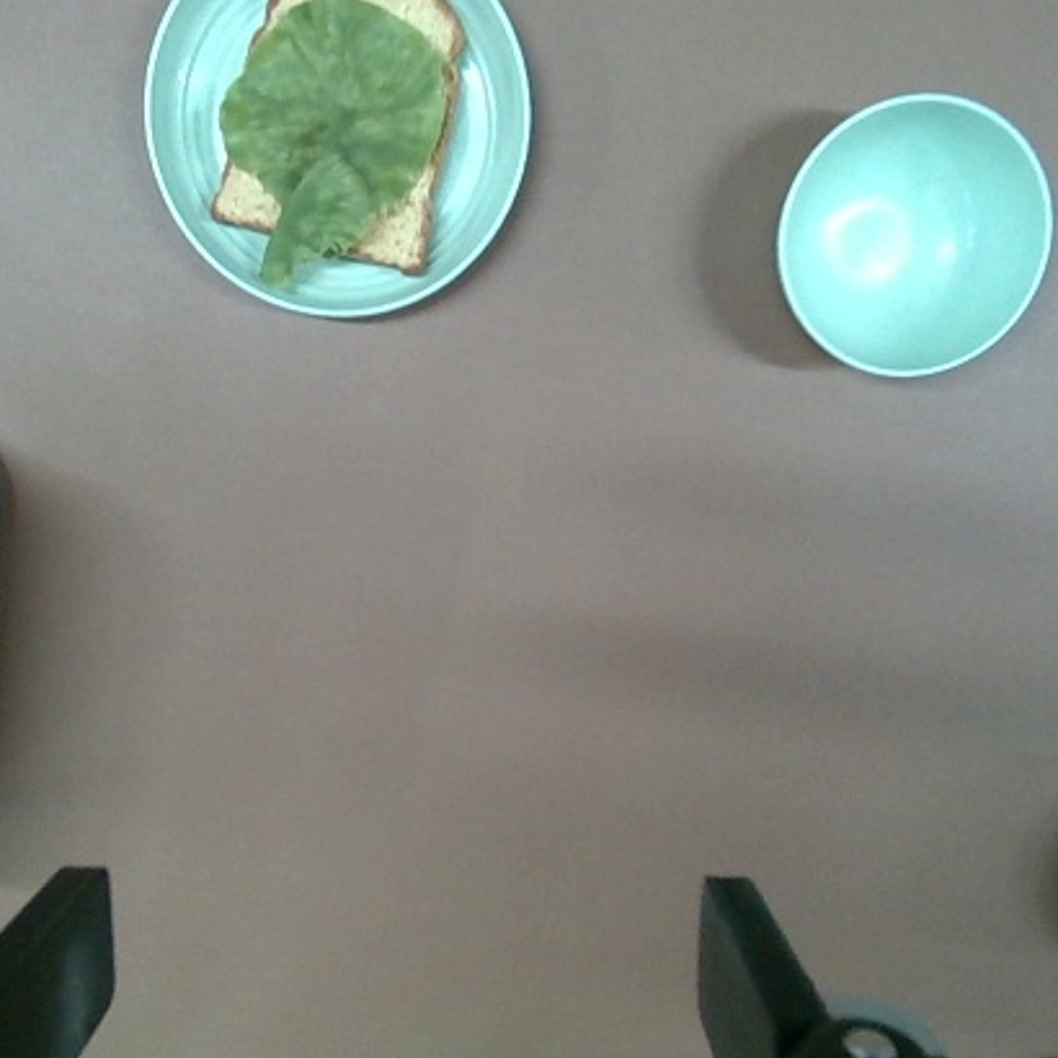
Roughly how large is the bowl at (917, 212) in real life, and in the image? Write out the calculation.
Real span ≈ 13.5 cm
Opposite edges: (822, 142), (1008, 328)
Span in pixels = √((1008 − 822)² + (328 − 142)²) = 263 px
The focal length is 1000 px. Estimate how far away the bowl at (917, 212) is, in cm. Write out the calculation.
Depth = focal length × real span ÷ span in pixels = 1000 × 13.5 ÷ 263 = 51.3 cm
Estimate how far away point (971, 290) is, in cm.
52.6
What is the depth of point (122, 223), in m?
0.549
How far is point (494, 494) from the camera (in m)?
0.579
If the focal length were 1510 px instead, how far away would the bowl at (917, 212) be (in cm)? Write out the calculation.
Depth = focal length × real span ÷ span in pixels = 1510 × 13.5 ÷ 263 = 77.5 cm
